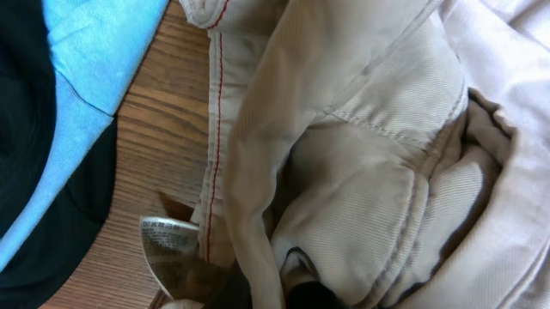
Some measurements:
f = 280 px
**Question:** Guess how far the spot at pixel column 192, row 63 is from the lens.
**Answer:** I'd say 6.0 inches.

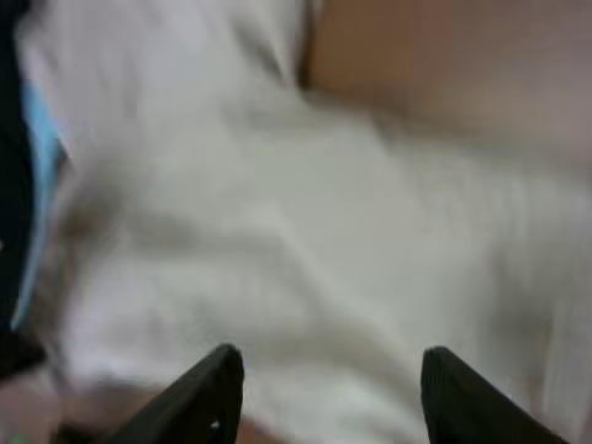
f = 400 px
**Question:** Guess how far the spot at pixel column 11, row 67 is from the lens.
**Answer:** I'd say 20.2 inches.

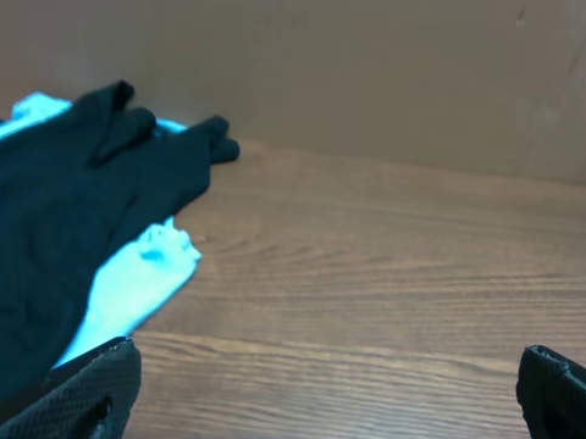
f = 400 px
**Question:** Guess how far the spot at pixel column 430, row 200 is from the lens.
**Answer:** I'd say 19.9 inches.

